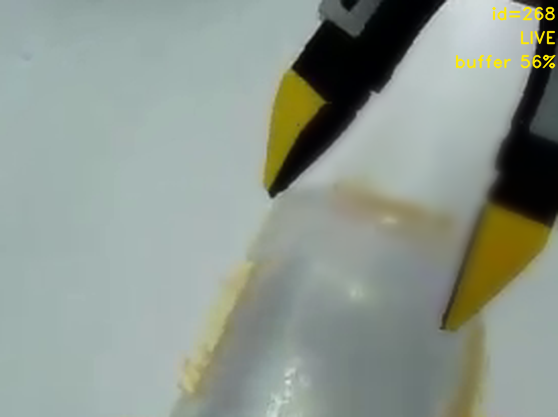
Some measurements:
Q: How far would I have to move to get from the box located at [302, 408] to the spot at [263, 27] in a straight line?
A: roughly 385 mm
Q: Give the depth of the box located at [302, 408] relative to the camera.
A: roughly 217 mm
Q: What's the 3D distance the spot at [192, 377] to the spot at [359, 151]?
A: roughly 208 mm
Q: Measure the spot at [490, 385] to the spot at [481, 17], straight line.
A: roughly 488 mm
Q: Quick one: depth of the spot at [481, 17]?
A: roughly 501 mm
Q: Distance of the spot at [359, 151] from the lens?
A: roughly 333 mm
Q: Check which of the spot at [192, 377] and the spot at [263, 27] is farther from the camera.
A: the spot at [263, 27]
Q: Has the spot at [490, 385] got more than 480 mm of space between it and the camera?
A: no
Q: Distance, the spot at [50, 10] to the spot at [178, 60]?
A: roughly 278 mm
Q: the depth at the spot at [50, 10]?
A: roughly 504 mm
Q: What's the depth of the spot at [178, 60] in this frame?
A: roughly 409 mm
